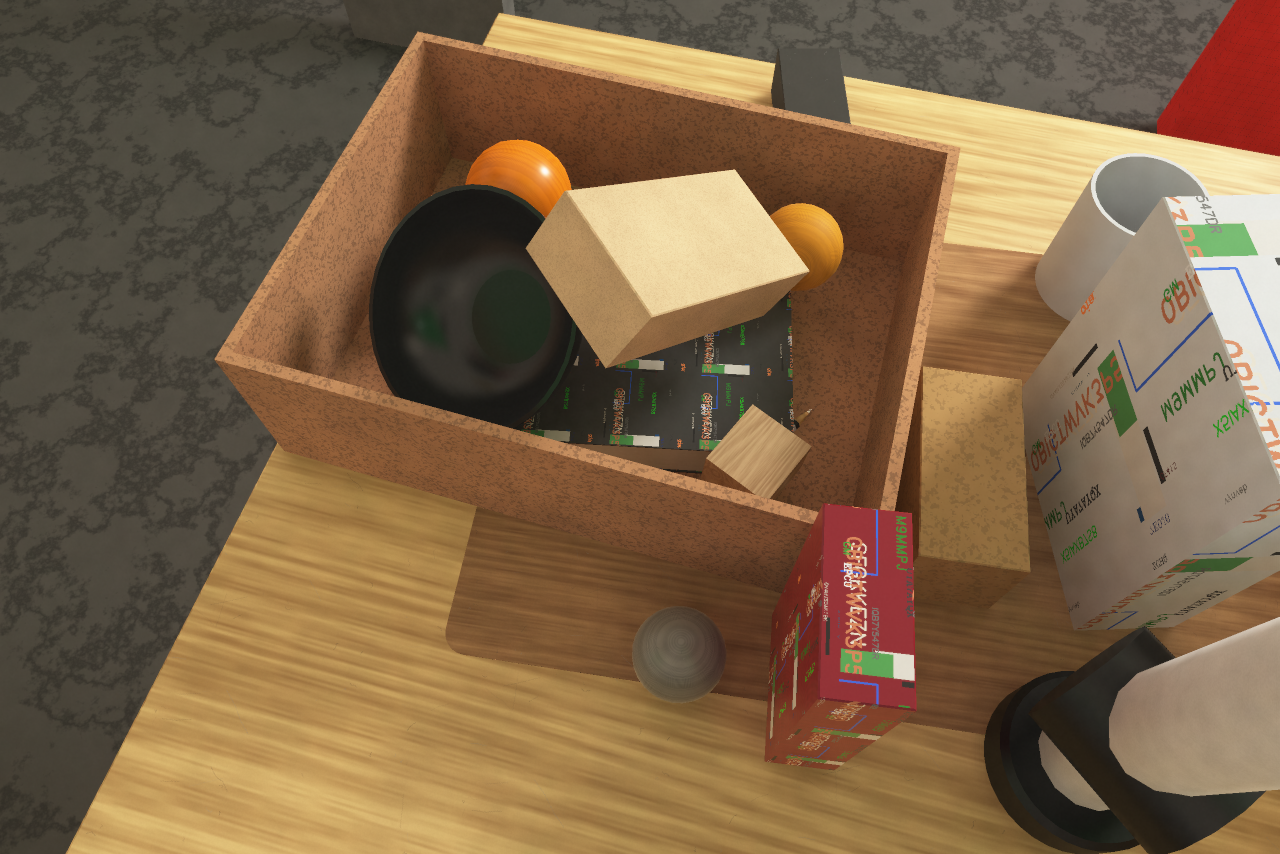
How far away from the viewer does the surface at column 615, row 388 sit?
61.9 centimeters
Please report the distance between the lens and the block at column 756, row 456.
55.9 centimeters
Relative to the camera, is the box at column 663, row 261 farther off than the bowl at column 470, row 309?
Nope
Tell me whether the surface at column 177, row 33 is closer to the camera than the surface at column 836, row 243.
Nope
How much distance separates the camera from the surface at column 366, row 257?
66.6 centimeters
